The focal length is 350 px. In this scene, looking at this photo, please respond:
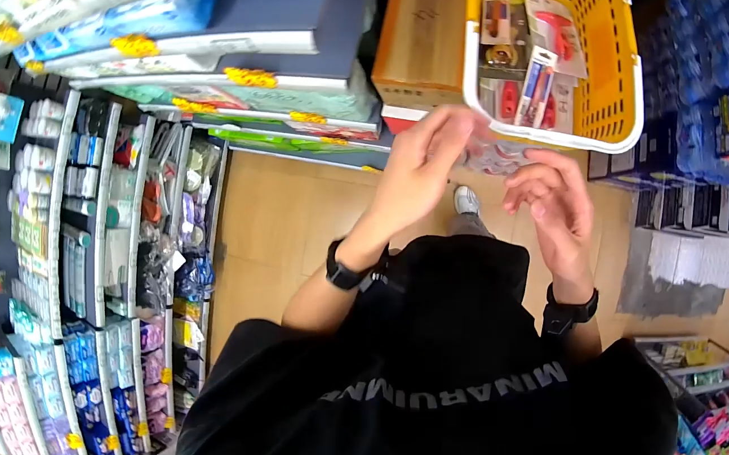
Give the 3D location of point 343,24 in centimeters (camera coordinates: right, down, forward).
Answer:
(-3.4, -35.1, 53.2)

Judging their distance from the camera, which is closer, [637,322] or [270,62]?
[270,62]

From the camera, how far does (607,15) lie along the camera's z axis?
436mm

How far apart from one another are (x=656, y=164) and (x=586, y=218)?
1074 millimetres

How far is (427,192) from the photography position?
1.004 feet

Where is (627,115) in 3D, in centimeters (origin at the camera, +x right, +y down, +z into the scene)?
(42.4, -16.1, 41.6)

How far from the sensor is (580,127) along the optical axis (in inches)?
23.52

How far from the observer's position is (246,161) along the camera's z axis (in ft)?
5.70

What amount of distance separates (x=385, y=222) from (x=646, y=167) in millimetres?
1257

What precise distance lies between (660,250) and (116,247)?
263.5 cm

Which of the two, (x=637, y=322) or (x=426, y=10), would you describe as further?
(x=637, y=322)

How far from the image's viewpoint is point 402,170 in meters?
0.31

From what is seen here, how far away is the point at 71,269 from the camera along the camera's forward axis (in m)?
0.98

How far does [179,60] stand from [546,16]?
0.76 m

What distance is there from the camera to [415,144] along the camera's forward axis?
30.6cm

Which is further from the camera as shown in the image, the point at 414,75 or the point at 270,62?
the point at 414,75

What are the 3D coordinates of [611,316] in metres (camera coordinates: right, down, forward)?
(1.350, 0.529, 1.516)

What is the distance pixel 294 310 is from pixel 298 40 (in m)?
0.34

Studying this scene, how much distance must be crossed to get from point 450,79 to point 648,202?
1562mm

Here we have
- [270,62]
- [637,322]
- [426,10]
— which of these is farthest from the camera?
[637,322]

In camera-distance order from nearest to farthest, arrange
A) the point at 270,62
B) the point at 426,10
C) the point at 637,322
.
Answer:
1. the point at 270,62
2. the point at 426,10
3. the point at 637,322

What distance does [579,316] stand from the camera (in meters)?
0.35

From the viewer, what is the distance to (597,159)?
134.6 cm
